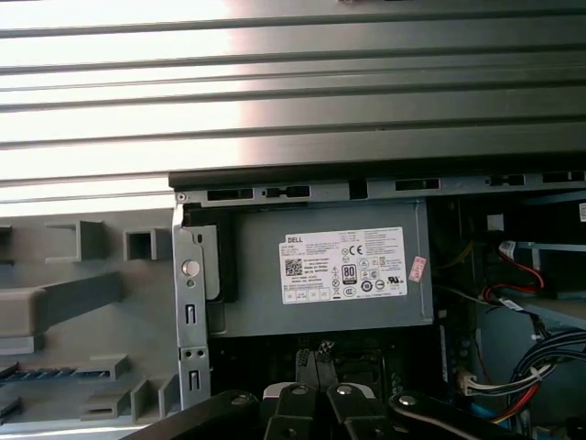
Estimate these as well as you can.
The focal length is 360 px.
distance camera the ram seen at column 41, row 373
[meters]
0.36 m.
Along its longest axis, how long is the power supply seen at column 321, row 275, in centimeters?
11 cm.
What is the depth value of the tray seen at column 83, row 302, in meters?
0.30 m.
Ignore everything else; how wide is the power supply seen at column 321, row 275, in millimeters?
78 mm.
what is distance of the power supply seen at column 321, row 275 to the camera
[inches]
9 in.
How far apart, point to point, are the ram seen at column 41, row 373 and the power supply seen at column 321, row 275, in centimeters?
32 cm.
